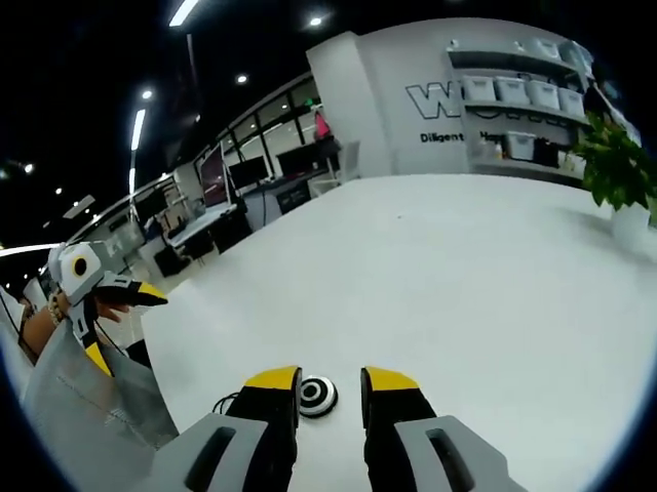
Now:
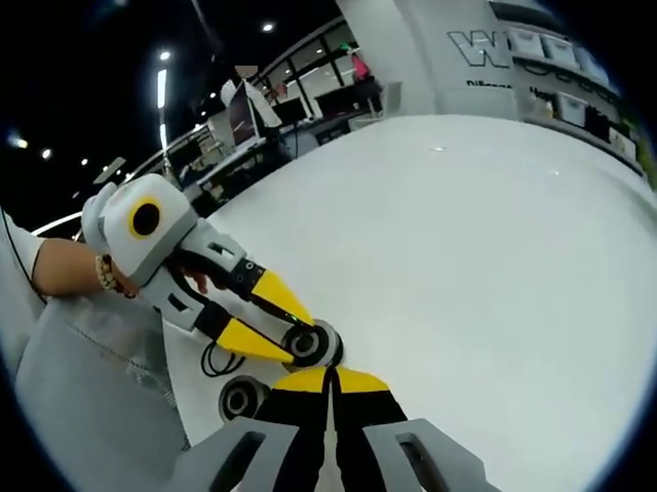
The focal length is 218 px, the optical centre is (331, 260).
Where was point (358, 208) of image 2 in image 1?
[330, 281]
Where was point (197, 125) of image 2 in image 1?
[164, 174]
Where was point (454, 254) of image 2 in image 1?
[411, 315]
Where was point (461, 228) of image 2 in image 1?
[416, 292]
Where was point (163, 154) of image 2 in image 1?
[130, 200]
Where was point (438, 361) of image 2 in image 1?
hidden
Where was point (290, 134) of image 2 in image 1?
[252, 194]
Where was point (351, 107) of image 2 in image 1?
[311, 166]
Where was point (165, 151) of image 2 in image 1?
[132, 197]
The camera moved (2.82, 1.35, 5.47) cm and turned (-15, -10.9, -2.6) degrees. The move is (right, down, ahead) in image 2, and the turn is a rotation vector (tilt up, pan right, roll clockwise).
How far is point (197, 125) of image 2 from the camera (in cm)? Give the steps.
Match in image 1: (164, 174)
Lens distortion: too large to triangulate
Estimated depth ≈ 382.8 cm
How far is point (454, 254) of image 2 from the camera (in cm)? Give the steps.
Match in image 1: (411, 315)
Lens distortion: too large to triangulate
Estimated depth ≈ 17.0 cm
